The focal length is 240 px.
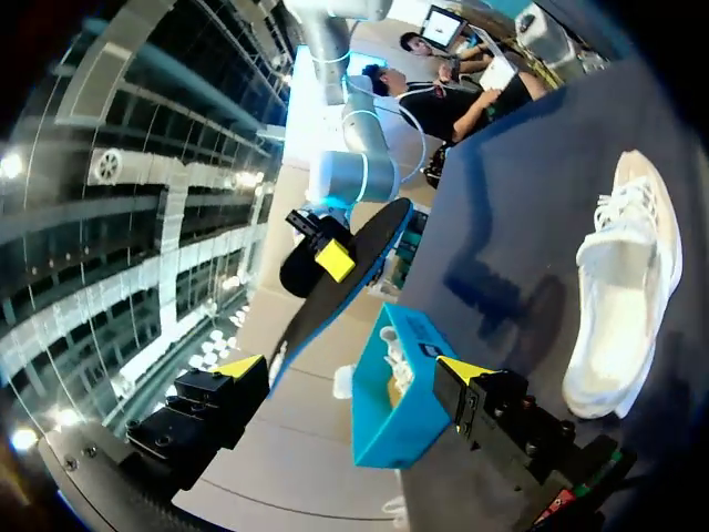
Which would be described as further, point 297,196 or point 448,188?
point 297,196

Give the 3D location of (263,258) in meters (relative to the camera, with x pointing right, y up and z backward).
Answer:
(-1.034, 0.151, -2.596)

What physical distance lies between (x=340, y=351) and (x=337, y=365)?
0.17m

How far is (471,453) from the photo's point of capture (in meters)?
0.28

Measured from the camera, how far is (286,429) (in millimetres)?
1571

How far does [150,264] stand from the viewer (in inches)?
152.69

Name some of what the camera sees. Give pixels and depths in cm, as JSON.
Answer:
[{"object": "teal box", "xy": [399, 405], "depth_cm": 35.4}, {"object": "insole", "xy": [334, 300], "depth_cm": 18.3}]

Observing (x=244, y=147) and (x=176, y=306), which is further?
(x=244, y=147)

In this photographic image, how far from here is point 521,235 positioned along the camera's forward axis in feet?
1.19

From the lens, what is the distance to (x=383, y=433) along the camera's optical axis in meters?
0.37

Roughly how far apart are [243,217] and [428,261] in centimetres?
803.7

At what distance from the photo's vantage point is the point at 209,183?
5.21m

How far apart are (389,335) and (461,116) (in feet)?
4.12

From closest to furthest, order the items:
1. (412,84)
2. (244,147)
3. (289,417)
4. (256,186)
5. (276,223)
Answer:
1. (412,84)
2. (289,417)
3. (276,223)
4. (244,147)
5. (256,186)

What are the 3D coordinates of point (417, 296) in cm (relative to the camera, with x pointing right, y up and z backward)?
(23.2, -8.8, -81.1)

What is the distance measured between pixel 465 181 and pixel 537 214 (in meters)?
0.39

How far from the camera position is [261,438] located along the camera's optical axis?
137.0cm

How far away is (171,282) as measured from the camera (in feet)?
15.54
